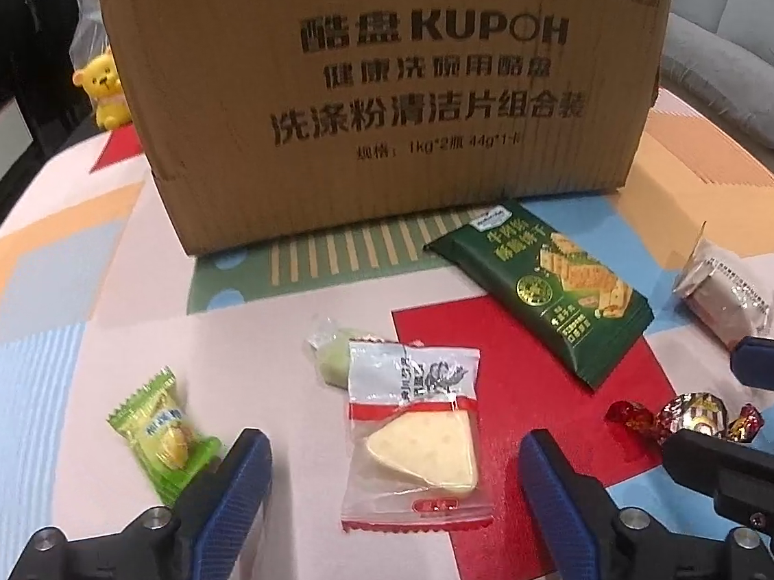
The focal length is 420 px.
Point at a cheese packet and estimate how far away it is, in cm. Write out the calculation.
Position in the image: (413, 398)
Opposite edges: (348, 435), (477, 441)
Size in the image = √((477 − 348)² + (441 − 435)²) = 129 px
Real size ≈ 3.8 cm
Distance from the camera = focal length × real size ÷ size in the image = 420 × 3.8 ÷ 129 = 12.4 cm
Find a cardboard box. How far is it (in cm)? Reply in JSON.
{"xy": [332, 49], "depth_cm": 12.1}
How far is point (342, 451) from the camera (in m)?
0.128
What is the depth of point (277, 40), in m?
0.114
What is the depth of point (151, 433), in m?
0.117
